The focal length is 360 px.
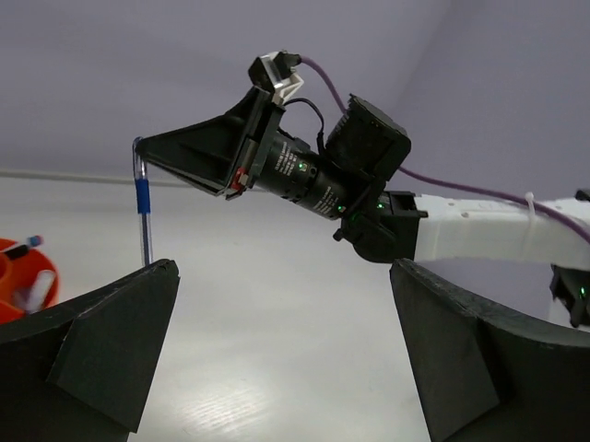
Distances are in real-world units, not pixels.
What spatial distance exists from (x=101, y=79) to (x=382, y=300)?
70.3 centimetres

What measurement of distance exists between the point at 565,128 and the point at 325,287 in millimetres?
588

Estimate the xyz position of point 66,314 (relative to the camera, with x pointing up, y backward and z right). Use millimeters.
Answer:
(-22, -87, -56)

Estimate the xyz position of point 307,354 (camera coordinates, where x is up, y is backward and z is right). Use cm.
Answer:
(-20.9, -58.8, 1.6)

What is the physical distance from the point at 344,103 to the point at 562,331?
94.7cm

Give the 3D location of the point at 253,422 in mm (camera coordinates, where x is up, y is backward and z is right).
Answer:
(-253, -461, -56)

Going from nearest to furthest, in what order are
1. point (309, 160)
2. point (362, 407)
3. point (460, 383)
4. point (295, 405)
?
1. point (460, 383)
2. point (309, 160)
3. point (295, 405)
4. point (362, 407)

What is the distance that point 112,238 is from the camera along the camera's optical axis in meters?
0.60

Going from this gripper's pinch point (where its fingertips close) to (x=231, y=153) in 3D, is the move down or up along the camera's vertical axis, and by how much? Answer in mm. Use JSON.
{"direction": "up", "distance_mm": 79}

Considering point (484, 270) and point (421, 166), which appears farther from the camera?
point (421, 166)

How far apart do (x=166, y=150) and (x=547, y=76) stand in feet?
2.67

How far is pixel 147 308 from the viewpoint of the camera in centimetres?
12.0

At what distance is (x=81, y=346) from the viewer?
0.09m

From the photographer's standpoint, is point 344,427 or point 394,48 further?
point 394,48

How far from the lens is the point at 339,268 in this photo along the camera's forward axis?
0.83m

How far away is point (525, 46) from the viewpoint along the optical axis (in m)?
0.78

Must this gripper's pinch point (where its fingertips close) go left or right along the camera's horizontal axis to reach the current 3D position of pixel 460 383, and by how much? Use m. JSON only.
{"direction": "right", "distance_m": 0.046}

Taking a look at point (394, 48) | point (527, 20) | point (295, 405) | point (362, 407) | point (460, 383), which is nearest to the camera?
point (460, 383)

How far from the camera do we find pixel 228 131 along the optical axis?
12.41 inches

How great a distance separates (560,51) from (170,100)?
803 millimetres

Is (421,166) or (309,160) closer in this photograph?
(309,160)

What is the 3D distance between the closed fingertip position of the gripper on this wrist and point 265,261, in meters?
0.58

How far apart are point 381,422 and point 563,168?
2.038 feet

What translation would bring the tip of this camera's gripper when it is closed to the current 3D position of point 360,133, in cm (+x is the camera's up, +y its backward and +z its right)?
(10.0, -17.3, 6.2)

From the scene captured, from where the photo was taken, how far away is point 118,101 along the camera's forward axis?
67.6 centimetres

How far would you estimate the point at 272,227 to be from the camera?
2.755ft

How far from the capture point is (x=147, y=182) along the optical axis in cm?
30.3
